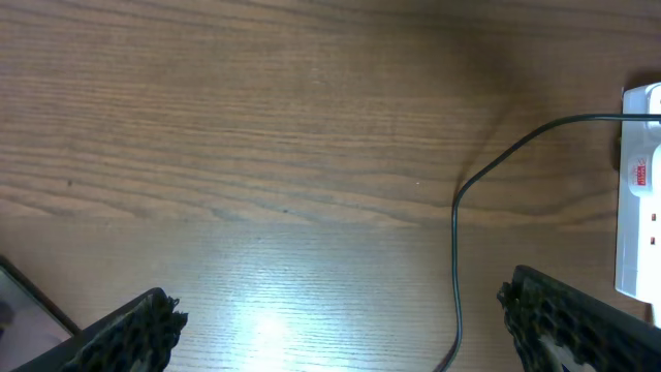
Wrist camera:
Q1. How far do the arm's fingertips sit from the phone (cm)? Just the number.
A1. 40.5

